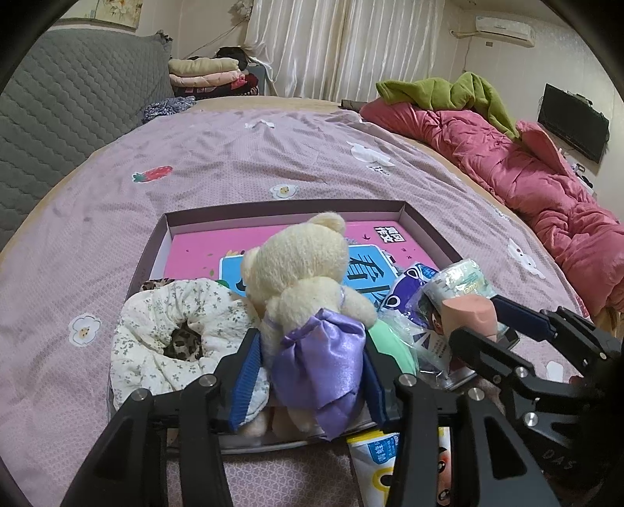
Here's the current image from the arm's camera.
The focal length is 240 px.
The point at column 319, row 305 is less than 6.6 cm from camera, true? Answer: no
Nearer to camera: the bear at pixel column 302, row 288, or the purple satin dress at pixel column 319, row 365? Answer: the purple satin dress
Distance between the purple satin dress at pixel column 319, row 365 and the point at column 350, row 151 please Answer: ~47.8 cm
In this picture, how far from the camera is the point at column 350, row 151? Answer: ~45.6 cm
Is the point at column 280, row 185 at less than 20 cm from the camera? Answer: no
